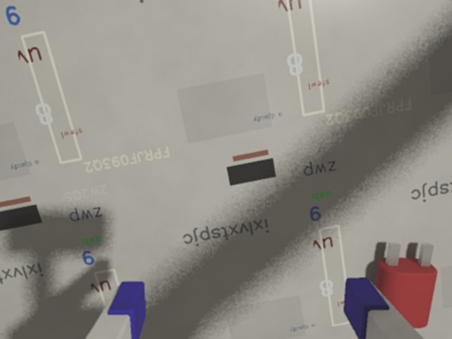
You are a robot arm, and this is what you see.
**Question:** How far ahead, along the approach direction, is the charger located at [408, 282] from the gripper fingers? Round it. Reply in plain English.
**Answer:** The forward distance from the fingertips along the gripper's axis to the charger located at [408, 282] is 10 cm.

**Question:** How far must the jaws travel forward to reach the level of the spot at [1, 328]? Round it. Reply in plain English.
**Answer:** Counting only the direction the gripper points, the spot at [1, 328] is ahead of the jaw tips by 12 cm.

**Question:** Measure how far the spot at [334, 254] is from the gripper's fingertips. Round it. Reply in plain English.
**Answer:** The separation between the fingertips and the spot at [334, 254] measures 14 cm.

**Question:** Calculate the tool-frame translation, excluding approach, that aligns the gripper with the spot at [1, 328]. Round it. Reply in plain English.
**Answer:** Aligning the claw with the spot at [1, 328] in the end effector's frame takes 16 cm to the left and 9 cm down.

**Question:** Work out how far left or right the charger located at [408, 282] is from the claw. Round it. Reply in plain English.
**Answer:** The TCP must translate sideways to align with the charger located at [408, 282], by 11 cm to the right.

**Question:** Give the along-axis distance from the fingertip plane to the spot at [94, 216]. Round it. Reply in plain English.
**Answer:** In the gripper's forward direction, the gap from the tips to the spot at [94, 216] measures 12 cm.

**Question:** How far must the arm move sideways so the gripper is aligned with the spot at [94, 216]? Round it. Reply in plain English.
**Answer:** Taken left-right from the claw, the spot at [94, 216] is located 9 cm to the left.

